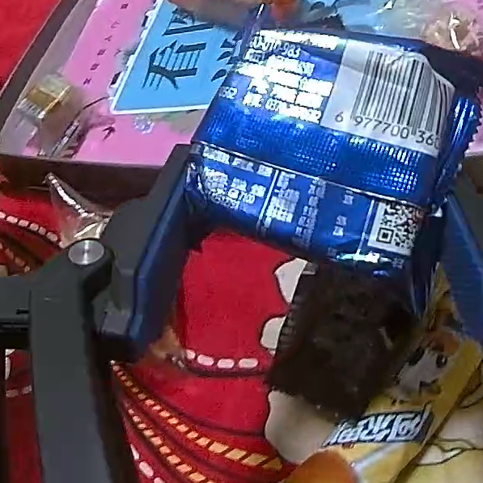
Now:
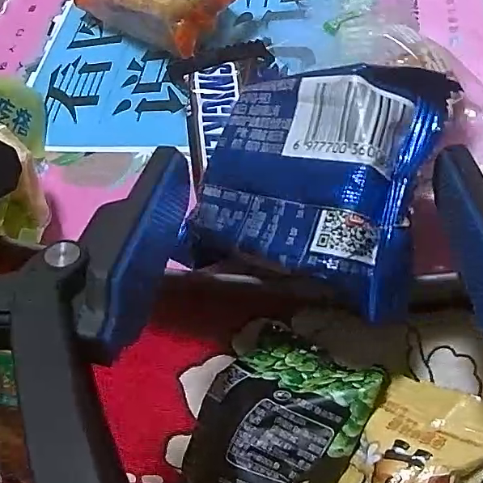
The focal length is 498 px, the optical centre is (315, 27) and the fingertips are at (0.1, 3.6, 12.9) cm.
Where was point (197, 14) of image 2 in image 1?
out of view
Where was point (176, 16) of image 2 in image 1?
[267, 1]
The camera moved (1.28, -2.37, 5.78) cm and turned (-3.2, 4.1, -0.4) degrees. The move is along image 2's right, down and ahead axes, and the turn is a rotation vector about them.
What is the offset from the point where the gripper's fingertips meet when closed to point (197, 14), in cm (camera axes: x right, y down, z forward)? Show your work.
In image 1: out of view, so can't triangulate
Depth ≈ 20.0 cm
Right of the camera = (x - centre x) × depth / focal length = (197 - 315) × 20.0 / 498 = -4.7 cm
Down from the camera = (y - centre y) × depth / focal length = (14 - 27) × 20.0 / 498 = -0.5 cm
Offset = (right, down, depth) - fingertips = (-4.7, -0.5, 20.0) - (0.1, 3.6, 12.9) = (-4.8, -4.1, 7.1) cm
Would closing now pinch that exact spot? no
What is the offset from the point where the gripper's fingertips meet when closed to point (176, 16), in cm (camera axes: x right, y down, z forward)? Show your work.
In image 1: (267, 1)
Lens distortion: small
Without the rotation = (267, 1) rotated by (3.2, -4.1, 0.4) degrees = (231, -28)
Disparity in x = 231 - 176 = 55 px
Pixels from centre = 231 - 315 = -84 px
Depth = (focal length × move right - pixels from centre × move ahead) / disparity = (498 × 1.28 - (-84) × 5.78) / 55 = (637.44 - (-485.52)) / 55 = 1122.96 / 55 = 20.4 cm
Right of the camera = (x - centre x) × depth / focal length = (176 - 315) × 20.4 / 498 = -5.7 cm
Down from the camera = (y - centre y) × depth / focal length = (16 - 27) × 20.4 / 498 = -0.5 cm
Offset = (right, down, depth) - fingertips = (-5.7, -0.5, 20.4) - (0.1, 3.6, 12.9) = (-5.8, -4.1, 7.5) cm
Would closing now pinch that exact spot? no
